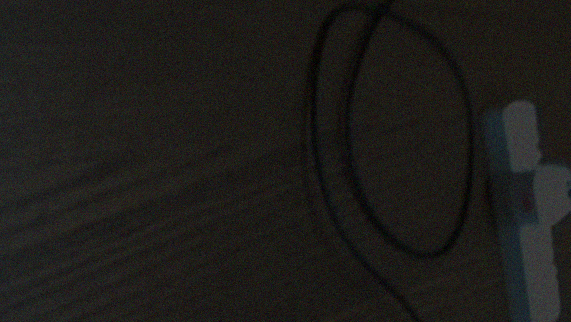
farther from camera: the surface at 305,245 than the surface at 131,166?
Yep.

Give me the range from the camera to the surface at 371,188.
Maybe 0.506 meters.

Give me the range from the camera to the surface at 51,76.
Maybe 0.351 meters.

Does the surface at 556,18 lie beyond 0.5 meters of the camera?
Yep.

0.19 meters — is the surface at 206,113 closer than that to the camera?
Nope.

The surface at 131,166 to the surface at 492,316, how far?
Approximately 0.371 meters.

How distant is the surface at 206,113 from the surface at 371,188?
The distance is about 0.148 meters.

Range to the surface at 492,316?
Roughly 0.606 meters.

